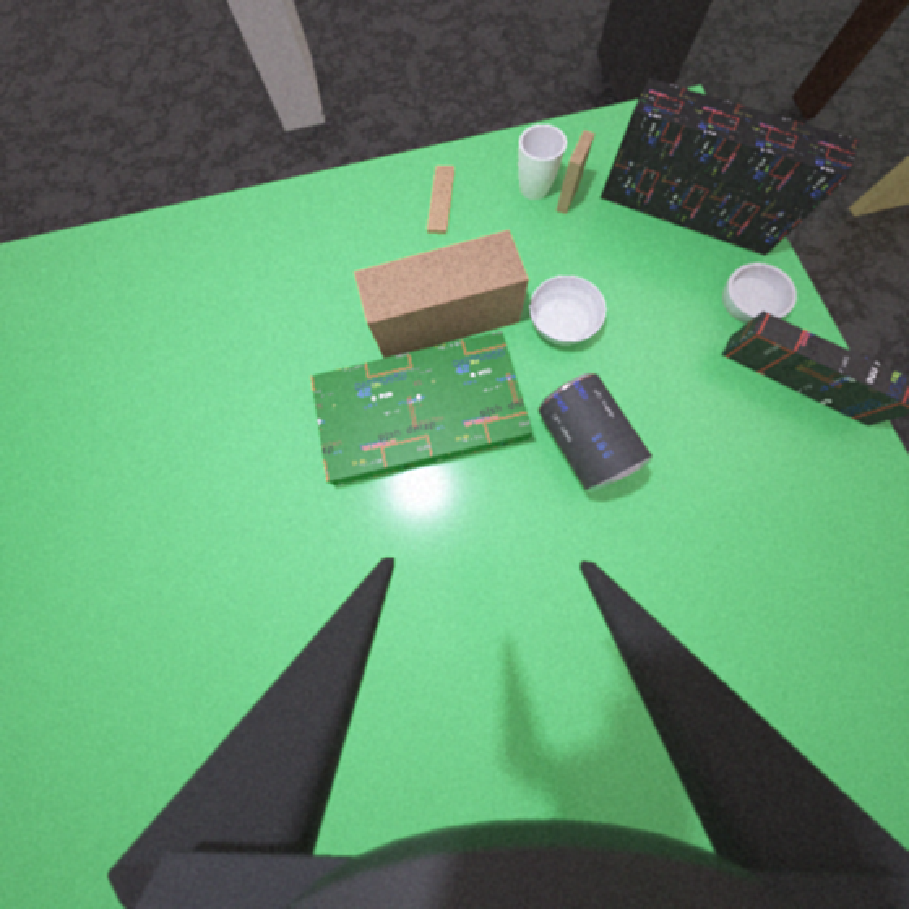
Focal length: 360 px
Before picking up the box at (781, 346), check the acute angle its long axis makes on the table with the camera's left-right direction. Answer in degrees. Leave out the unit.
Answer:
32
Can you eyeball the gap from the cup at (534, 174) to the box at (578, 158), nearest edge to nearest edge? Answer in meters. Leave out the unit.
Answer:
0.013
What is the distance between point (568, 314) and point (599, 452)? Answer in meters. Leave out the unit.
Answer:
0.209
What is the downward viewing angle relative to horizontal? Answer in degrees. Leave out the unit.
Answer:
76
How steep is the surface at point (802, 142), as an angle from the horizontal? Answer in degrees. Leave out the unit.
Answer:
0
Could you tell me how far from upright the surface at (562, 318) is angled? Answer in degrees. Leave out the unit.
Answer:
90
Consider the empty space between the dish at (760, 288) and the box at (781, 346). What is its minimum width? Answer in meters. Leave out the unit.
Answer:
0.021
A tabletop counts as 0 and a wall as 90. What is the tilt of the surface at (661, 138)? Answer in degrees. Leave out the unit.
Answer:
90
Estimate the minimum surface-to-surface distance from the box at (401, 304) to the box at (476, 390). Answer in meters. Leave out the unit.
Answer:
0.013
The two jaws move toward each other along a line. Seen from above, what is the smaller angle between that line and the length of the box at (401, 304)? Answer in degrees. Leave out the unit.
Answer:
17
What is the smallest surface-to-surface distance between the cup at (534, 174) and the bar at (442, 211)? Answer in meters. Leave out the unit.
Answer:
0.093
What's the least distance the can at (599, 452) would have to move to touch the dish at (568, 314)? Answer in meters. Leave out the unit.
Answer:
0.053
